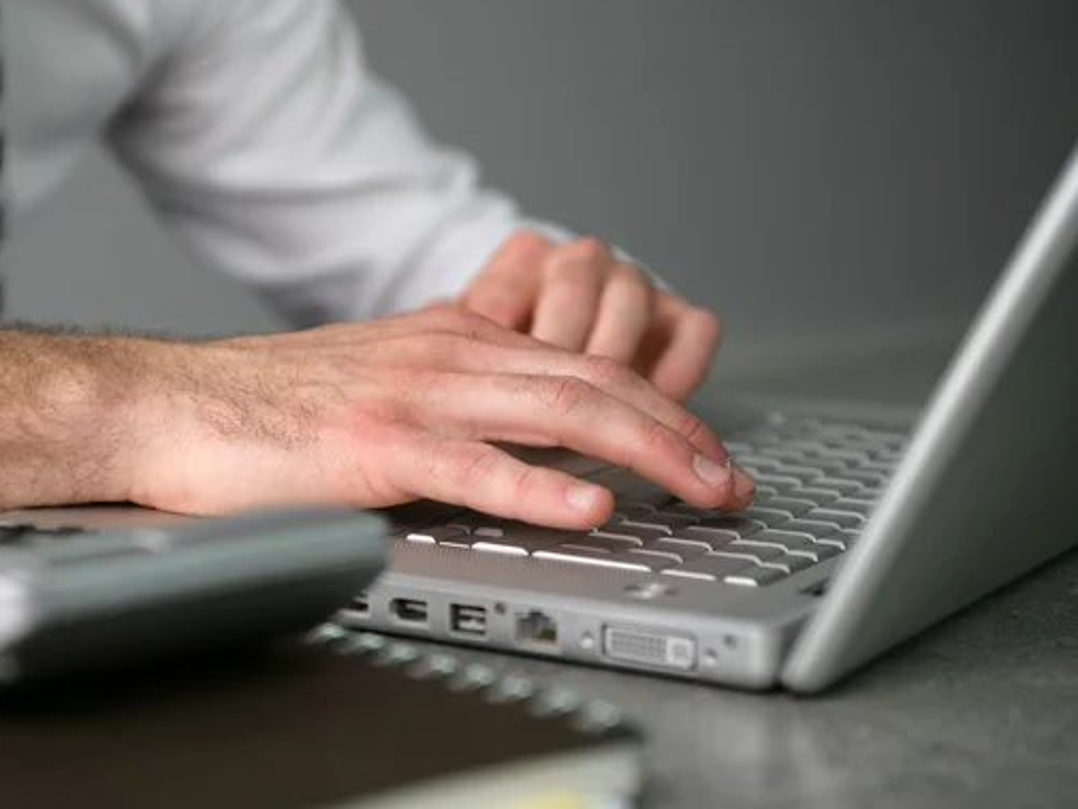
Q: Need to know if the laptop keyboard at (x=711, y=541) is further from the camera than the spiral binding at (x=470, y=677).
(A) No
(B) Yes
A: (B)
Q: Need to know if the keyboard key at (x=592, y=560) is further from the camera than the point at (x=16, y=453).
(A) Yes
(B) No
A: (B)
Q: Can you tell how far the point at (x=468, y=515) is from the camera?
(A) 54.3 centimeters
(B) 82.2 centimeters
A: (B)
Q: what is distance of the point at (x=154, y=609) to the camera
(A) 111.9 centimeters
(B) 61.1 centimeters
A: (B)
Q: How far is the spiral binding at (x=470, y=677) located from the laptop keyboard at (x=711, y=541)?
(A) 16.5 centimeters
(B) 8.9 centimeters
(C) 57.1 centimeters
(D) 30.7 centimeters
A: (A)
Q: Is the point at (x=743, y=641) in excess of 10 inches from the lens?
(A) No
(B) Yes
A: (B)
